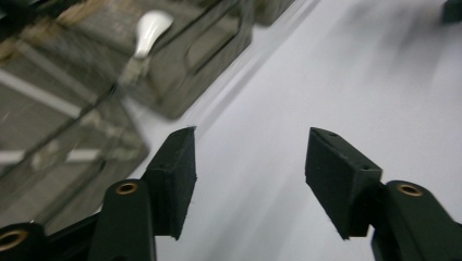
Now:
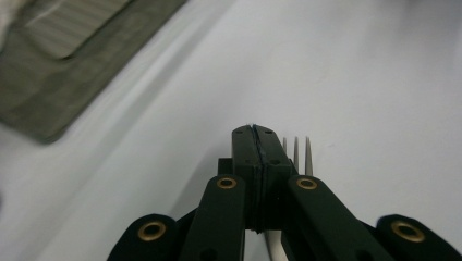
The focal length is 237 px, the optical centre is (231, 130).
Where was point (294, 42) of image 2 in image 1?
[320, 69]
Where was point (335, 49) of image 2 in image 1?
[347, 74]
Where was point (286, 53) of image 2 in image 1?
[314, 76]
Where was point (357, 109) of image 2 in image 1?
[362, 110]
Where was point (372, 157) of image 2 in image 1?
[371, 137]
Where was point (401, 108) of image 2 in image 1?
[392, 110]
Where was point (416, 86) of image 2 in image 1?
[403, 97]
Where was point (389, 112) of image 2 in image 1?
[384, 112]
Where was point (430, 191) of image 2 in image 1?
[409, 158]
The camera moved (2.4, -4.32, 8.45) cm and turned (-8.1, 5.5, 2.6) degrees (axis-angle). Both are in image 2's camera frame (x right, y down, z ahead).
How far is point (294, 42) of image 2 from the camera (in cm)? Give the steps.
Match in image 1: (320, 69)
Lens distortion: small
Without the rotation = (320, 69) rotated by (8.1, -5.5, -2.6) degrees = (295, 31)
Parallax in y = 31 - 42 = -11 px
Pixels from centre = 31 - 130 = -99 px
Depth = (focal length · move down - pixels from centre · move ahead) / parallax = (237 · (-4.32) - (-99) · 8.45) / (-11) = (-1023.84 - (-836.55)) / (-11) = -187.29 / (-11) = 17.0 cm
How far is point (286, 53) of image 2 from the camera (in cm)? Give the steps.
Match in image 1: (314, 76)
Lens distortion: small
Without the rotation = (314, 76) rotated by (8.1, -5.5, -2.6) degrees = (289, 38)
Parallax in y = 38 - 53 = -15 px
Pixels from centre = 38 - 130 = -92 px
Depth = (focal length · move down - pixels from centre · move ahead) / parallax = (237 · (-4.32) - (-92) · 8.45) / (-15) = (-1023.84 - (-777.4)) / (-15) = -246.44 / (-15) = 16.4 cm
